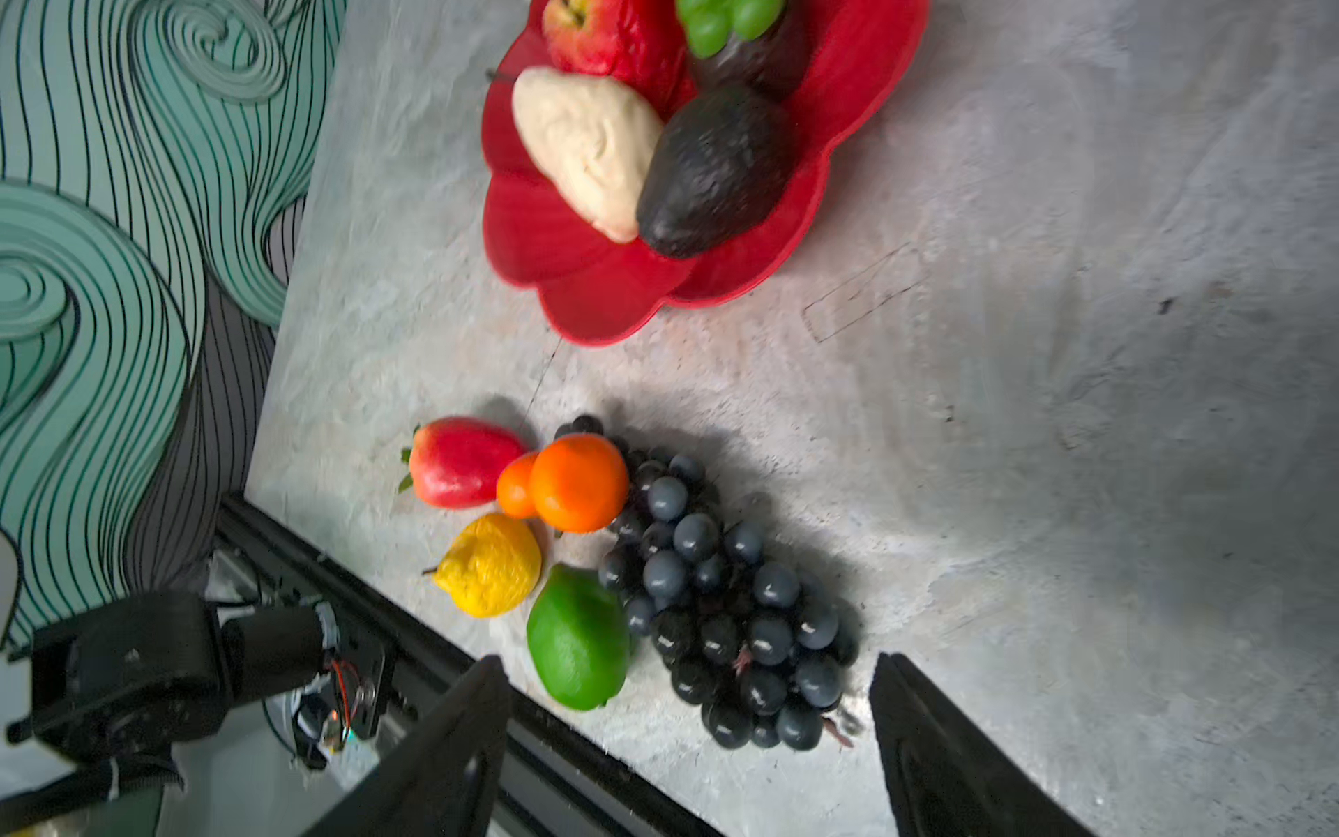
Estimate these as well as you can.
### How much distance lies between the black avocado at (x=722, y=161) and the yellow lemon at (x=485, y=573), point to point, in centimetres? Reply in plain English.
Straight-line distance, the black avocado at (x=722, y=161) to the yellow lemon at (x=485, y=573): 23.4 cm.

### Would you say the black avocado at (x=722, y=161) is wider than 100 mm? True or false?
False.

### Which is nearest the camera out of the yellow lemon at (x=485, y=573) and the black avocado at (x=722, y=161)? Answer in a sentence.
Of the yellow lemon at (x=485, y=573) and the black avocado at (x=722, y=161), the shallower in depth is the black avocado.

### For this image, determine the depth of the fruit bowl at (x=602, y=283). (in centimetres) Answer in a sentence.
Along the camera's viewing axis, the fruit bowl at (x=602, y=283) is 26.4 cm out.

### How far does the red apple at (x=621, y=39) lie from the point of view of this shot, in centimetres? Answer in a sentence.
The red apple at (x=621, y=39) is at a depth of 23.6 cm.

